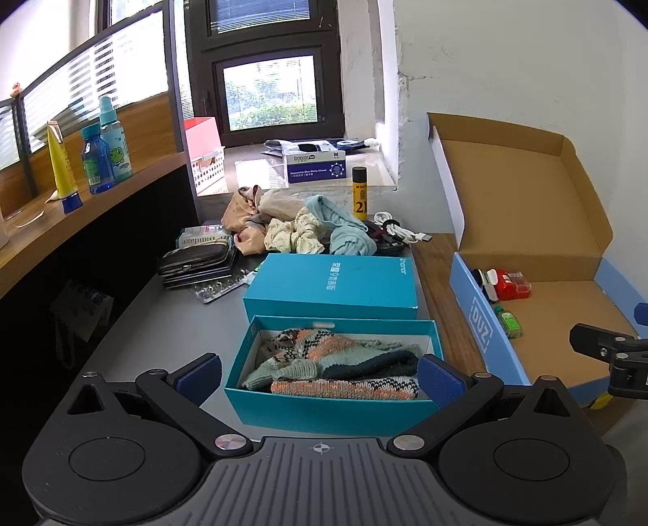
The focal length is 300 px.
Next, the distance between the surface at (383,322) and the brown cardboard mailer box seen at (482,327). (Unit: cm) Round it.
14 centimeters
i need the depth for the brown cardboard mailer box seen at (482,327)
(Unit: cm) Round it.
30 centimeters
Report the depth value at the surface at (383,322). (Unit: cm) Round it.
25 centimeters
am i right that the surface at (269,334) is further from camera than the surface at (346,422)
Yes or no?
yes
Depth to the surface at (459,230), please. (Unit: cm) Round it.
38 centimeters
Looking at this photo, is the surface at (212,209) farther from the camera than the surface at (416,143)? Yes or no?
yes
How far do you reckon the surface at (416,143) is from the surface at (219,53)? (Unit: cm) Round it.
124 centimeters
